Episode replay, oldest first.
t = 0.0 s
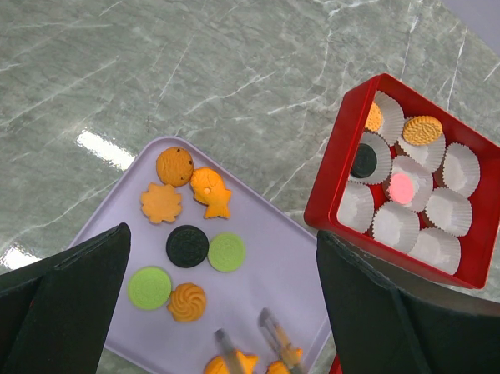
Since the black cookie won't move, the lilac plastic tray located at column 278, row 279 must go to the left in the image to meet it.
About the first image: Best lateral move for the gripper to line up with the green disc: left.
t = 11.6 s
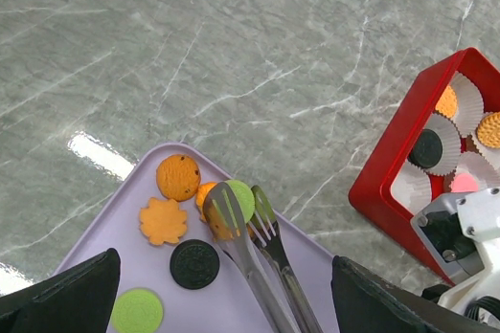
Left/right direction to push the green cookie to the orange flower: left.
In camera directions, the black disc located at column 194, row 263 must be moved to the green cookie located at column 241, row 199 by 4 centimetres to the right, 6 centimetres up and 1 centimetre back.
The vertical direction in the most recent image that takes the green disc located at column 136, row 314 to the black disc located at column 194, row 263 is up.
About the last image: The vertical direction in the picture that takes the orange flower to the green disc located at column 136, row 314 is down.
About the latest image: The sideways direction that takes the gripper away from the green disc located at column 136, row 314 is right.
